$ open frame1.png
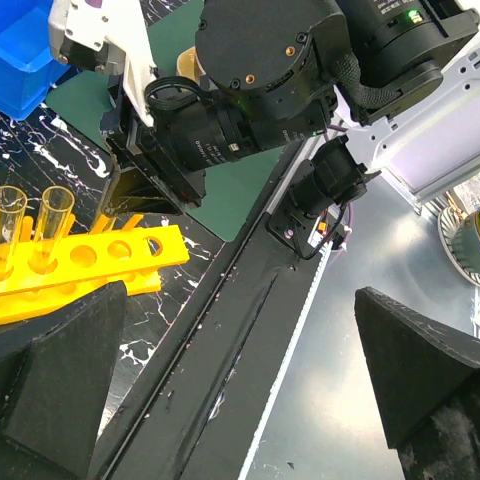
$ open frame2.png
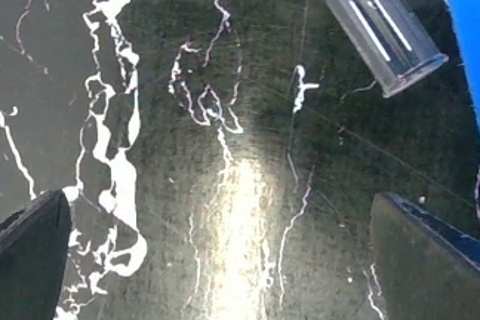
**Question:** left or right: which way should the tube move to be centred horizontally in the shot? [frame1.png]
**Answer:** right

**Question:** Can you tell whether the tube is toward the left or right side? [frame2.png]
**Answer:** right

